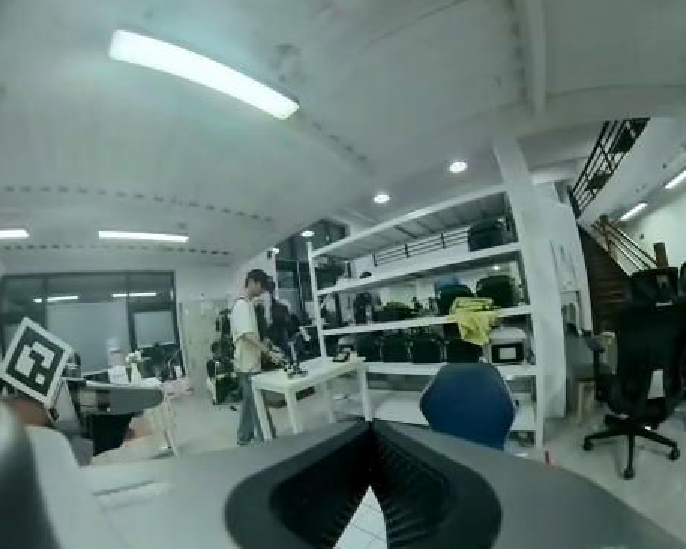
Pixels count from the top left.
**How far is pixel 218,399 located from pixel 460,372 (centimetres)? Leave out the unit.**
369

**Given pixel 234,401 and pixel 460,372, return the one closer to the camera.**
pixel 460,372

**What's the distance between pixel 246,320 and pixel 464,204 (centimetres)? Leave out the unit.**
193

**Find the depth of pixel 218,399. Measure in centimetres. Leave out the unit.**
309

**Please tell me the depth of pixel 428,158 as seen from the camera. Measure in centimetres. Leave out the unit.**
215

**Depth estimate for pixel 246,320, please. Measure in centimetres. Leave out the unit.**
182

